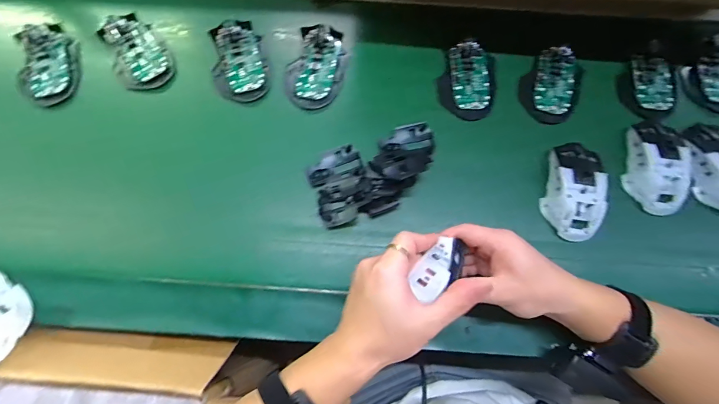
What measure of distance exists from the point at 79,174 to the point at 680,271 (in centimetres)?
73.7

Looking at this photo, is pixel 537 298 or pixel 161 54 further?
pixel 161 54

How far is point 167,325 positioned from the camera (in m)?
0.414

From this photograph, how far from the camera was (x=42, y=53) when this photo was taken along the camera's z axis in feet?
1.609

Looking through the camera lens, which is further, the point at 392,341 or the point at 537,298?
the point at 537,298

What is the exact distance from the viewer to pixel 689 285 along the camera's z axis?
434 millimetres

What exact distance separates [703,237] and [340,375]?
44.8 cm

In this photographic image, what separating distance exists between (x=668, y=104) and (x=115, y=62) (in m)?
0.705

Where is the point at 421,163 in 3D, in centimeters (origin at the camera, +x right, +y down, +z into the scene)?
(7.1, -4.4, 43.7)

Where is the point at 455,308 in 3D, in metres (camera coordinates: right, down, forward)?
(0.078, 0.087, 0.309)

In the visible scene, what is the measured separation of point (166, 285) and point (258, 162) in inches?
7.64

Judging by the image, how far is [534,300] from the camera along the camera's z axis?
345mm

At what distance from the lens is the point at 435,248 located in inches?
14.41

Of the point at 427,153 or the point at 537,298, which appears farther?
the point at 427,153

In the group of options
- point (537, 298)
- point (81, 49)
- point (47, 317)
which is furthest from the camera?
point (81, 49)

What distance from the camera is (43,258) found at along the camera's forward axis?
459mm

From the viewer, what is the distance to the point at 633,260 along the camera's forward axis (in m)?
0.440

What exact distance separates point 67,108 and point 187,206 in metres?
0.191

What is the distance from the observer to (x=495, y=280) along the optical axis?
1.162 ft

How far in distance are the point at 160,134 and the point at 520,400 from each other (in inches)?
22.46

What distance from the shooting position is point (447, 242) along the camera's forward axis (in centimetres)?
36.3

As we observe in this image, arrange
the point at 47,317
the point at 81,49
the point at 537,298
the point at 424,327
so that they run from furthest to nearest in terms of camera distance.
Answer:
the point at 81,49 → the point at 47,317 → the point at 537,298 → the point at 424,327

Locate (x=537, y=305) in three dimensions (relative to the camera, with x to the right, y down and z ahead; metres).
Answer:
(0.162, 0.094, 0.346)
